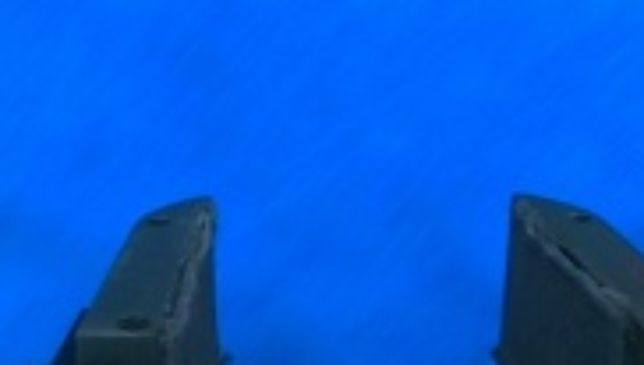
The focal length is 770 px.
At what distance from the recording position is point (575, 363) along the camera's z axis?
8.1cm

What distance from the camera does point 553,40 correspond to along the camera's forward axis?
0.691 feet

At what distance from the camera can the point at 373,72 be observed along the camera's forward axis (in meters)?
0.199

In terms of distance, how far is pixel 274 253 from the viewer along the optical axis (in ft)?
0.559

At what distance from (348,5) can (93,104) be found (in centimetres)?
7.3

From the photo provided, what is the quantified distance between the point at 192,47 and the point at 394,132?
0.185 ft

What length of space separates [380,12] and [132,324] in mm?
154

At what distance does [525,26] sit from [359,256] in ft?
0.281

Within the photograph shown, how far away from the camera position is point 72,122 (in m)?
0.185

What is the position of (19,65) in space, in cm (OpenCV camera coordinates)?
(-7.7, -2.9, 19.2)

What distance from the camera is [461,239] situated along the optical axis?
17.7 cm

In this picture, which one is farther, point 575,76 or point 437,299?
point 575,76

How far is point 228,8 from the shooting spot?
0.676 ft

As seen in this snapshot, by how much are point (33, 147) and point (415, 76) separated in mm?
96

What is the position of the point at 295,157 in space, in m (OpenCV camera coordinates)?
(-0.006, -0.006, 0.183)

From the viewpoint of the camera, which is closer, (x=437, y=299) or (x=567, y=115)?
(x=437, y=299)

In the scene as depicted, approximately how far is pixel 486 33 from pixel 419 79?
0.026 metres

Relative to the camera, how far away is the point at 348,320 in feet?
0.539

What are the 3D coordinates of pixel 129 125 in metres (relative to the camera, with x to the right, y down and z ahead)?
(-0.047, -0.014, 0.185)

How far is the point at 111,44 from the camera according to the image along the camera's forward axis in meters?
0.198

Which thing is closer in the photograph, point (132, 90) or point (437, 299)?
point (437, 299)
